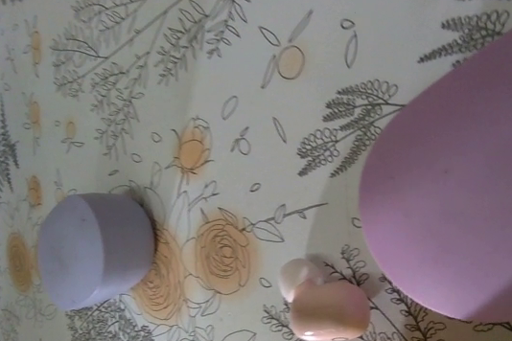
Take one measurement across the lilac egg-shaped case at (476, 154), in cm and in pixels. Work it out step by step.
True size ≈ 4.2 cm
Edge pixels: (476, 54), (476, 319)
Size in pixels = 319 - 54 = 265 px
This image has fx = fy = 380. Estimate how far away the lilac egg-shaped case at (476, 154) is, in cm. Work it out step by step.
Depth = focal length × true size / size in pixels = 380 × 4.2 / 265 = 6.0 cm
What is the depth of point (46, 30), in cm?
18.7
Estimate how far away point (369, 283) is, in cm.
9.7
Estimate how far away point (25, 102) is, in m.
0.210
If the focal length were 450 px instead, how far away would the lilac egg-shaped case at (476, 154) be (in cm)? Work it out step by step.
Depth = focal length × true size / size in pixels = 450 × 4.2 / 265 = 7.1 cm
